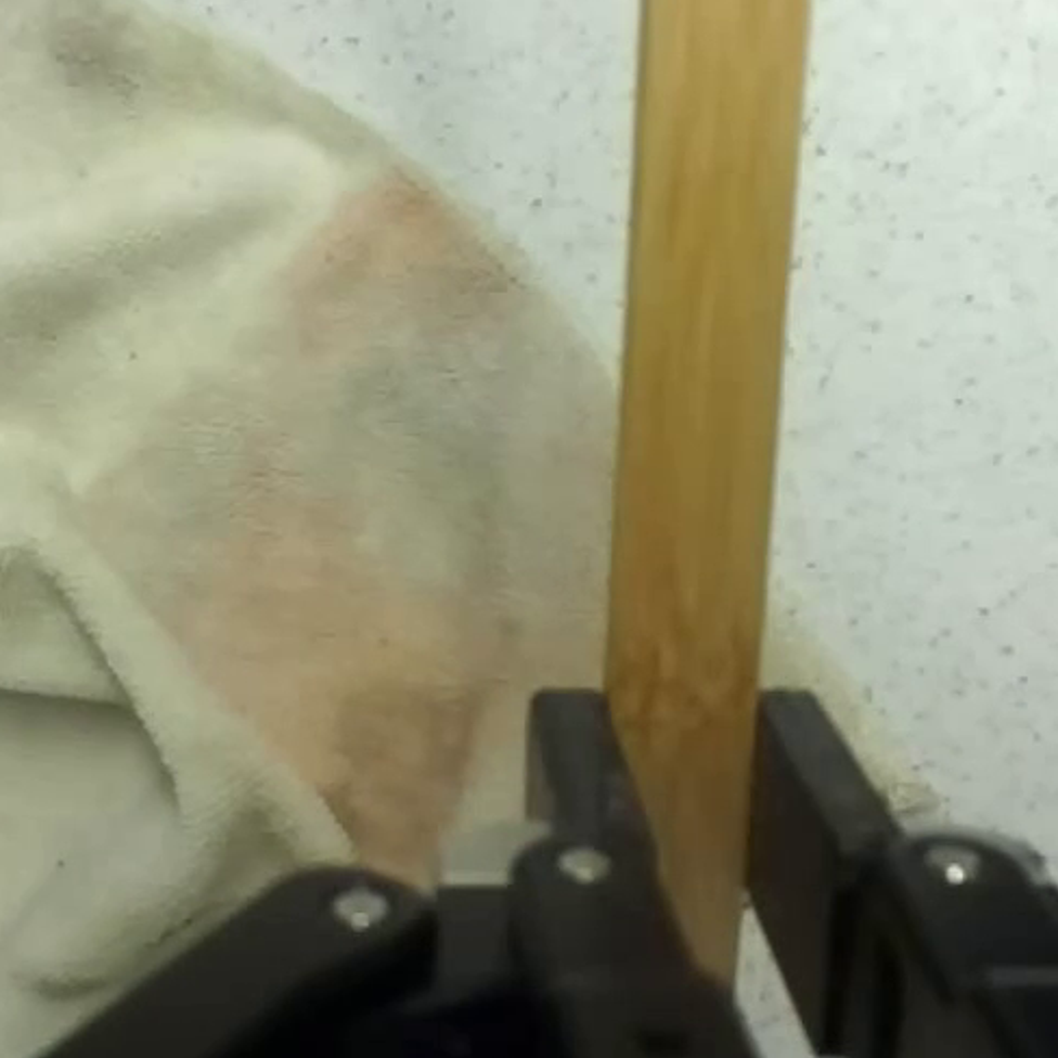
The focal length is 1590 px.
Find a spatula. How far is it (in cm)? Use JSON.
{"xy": [716, 241], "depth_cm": 15.4}
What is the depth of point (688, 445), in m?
0.16
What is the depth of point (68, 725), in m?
0.33
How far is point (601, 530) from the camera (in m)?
0.30
